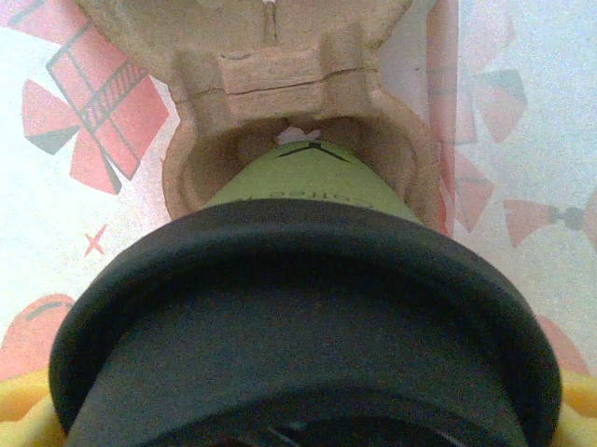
- farther from viewpoint pixel <315, 74> vs the takeout coffee cup at <307, 182>: Pixel <315, 74>
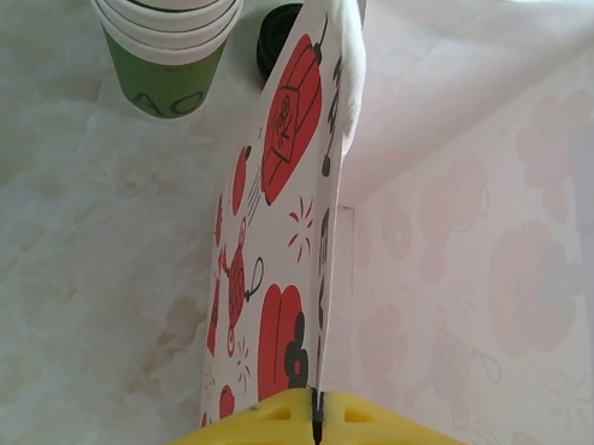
- farther from viewpoint pixel <112, 22> vs pixel <362, 268>: Pixel <362, 268>
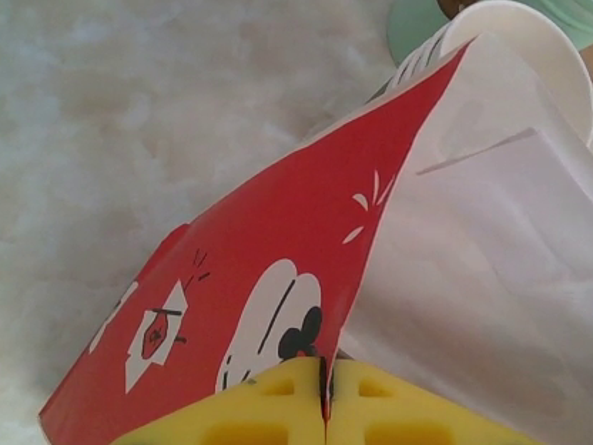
- farther from viewpoint pixel <563, 39> vs pixel <225, 104>: Pixel <225, 104>
